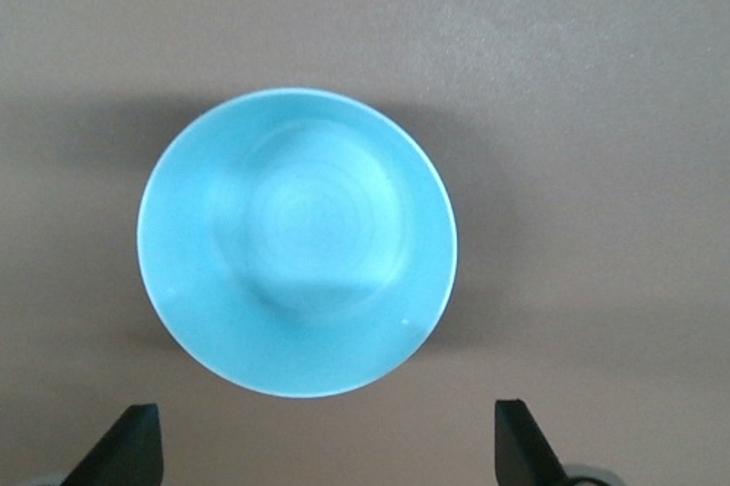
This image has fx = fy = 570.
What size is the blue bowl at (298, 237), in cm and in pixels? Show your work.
Actual span ≈ 12.2 cm
Edge pixels: (138, 243), (456, 243)
Span in the image = 456 − 138 = 318 px
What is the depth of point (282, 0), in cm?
23.3
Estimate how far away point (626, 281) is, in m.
0.255
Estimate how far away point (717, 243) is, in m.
0.250
